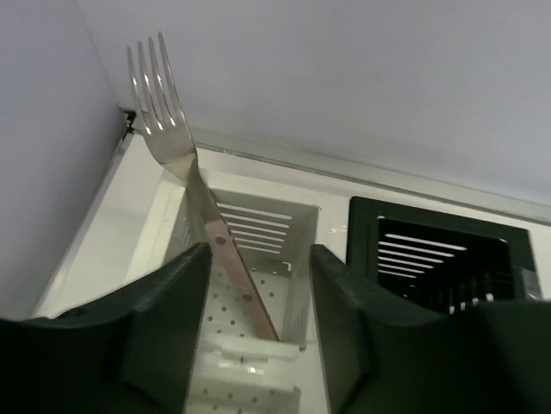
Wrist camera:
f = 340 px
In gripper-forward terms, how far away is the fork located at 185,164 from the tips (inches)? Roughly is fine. 2
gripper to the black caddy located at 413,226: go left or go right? right
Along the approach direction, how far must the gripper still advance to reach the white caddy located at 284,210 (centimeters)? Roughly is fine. 4
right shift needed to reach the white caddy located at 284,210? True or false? True
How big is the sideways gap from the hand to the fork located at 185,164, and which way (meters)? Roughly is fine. 0.04 to the left
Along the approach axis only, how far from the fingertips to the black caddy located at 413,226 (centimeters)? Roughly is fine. 3
